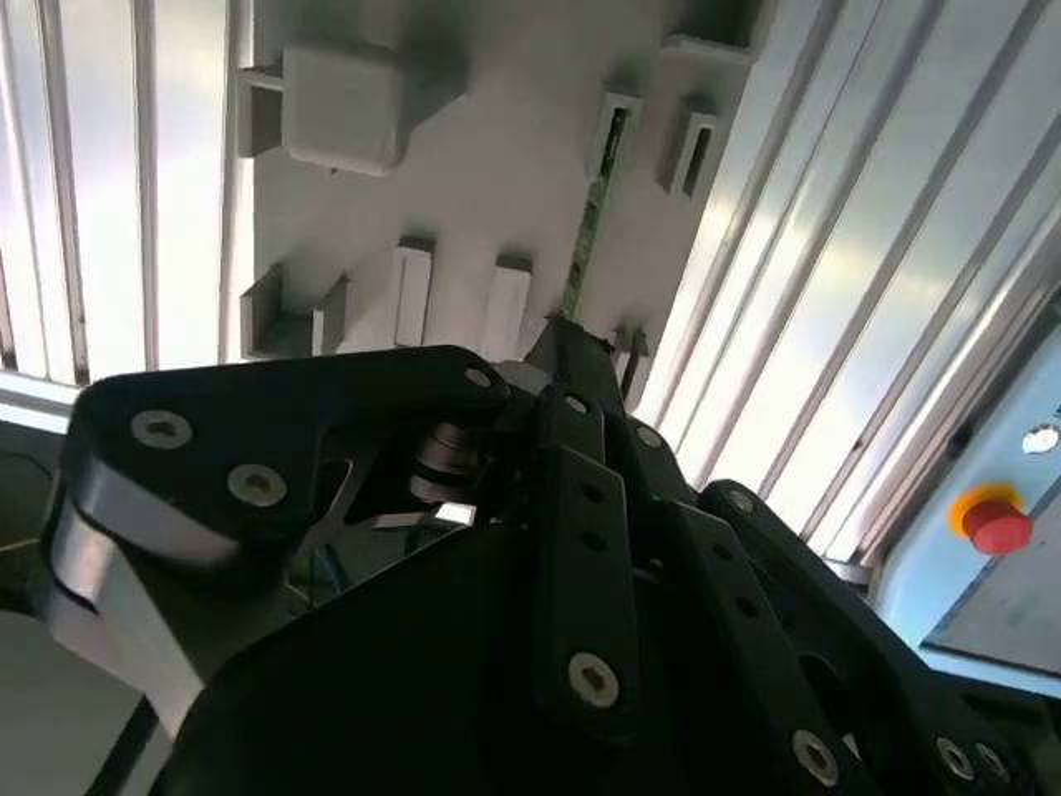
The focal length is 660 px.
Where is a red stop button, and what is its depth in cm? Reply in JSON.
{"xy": [997, 526], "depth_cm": 33.3}
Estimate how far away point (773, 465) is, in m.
0.384
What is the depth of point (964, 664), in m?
0.414
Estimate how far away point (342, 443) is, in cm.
9.4
